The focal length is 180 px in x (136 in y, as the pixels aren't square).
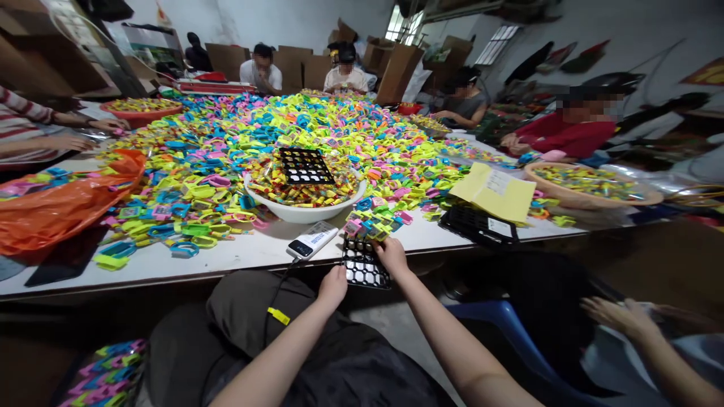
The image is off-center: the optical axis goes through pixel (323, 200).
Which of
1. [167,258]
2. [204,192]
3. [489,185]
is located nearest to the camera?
[167,258]

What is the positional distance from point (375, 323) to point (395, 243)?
0.700 m

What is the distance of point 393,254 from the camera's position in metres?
0.417

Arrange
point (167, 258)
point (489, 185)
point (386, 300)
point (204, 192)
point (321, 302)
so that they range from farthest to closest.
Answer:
point (386, 300) > point (489, 185) > point (204, 192) > point (167, 258) > point (321, 302)

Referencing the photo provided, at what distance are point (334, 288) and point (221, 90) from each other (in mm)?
1607

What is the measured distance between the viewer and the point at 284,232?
0.508 m

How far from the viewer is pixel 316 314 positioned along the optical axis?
1.070 ft

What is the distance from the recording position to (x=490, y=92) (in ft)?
13.187

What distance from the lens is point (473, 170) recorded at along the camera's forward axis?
69.7cm

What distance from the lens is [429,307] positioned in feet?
1.052

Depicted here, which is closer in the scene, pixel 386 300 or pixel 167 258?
pixel 167 258

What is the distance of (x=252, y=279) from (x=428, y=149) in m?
1.051

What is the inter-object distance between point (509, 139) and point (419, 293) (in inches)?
64.45

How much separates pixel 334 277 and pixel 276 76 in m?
2.557

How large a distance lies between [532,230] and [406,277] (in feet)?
2.183

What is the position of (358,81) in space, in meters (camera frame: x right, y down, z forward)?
(0.404, -1.827, 2.028)

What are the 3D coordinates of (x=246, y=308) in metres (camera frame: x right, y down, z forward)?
(-0.136, 0.254, 0.311)

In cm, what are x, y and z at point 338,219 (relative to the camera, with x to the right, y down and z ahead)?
(5.1, 8.8, 60.2)

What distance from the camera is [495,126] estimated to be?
285.4cm

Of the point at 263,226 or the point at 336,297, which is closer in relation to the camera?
the point at 336,297

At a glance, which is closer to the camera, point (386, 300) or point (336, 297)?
point (336, 297)

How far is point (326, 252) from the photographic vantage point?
0.470m

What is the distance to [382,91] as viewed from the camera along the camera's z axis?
1717mm
